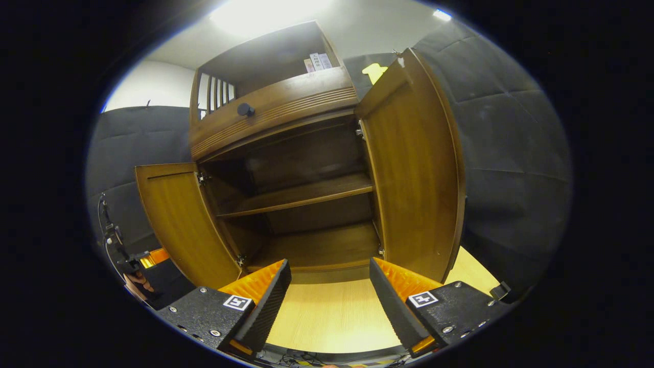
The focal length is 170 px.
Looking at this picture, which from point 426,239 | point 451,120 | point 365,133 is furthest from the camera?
point 365,133

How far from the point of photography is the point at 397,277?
101mm

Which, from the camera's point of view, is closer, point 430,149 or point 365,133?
point 430,149

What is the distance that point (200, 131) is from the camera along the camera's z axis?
37.1 centimetres

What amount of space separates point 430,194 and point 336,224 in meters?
0.666

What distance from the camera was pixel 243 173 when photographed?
2.164ft

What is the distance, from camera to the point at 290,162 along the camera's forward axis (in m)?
0.686

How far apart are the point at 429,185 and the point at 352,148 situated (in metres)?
0.542

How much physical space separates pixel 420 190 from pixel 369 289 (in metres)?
0.462

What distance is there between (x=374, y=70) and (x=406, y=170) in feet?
3.645

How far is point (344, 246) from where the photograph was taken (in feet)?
1.947

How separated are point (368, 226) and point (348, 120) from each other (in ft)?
1.676

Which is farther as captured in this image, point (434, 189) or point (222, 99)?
point (222, 99)

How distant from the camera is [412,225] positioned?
23.0cm

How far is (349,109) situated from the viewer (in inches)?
13.20

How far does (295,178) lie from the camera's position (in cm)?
70.2

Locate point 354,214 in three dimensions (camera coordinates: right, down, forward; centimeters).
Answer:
(12.9, 14.5, 78.1)

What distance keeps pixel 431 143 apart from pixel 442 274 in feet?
0.584

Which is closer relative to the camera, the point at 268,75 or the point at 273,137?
the point at 273,137

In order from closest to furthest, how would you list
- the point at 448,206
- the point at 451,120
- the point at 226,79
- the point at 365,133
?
the point at 451,120 < the point at 448,206 < the point at 365,133 < the point at 226,79

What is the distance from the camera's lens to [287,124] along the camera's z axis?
14.05 inches

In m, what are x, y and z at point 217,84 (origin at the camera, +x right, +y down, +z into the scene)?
(-0.549, -0.589, 0.512)

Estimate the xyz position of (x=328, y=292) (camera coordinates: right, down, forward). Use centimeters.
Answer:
(0.1, 41.8, 47.0)
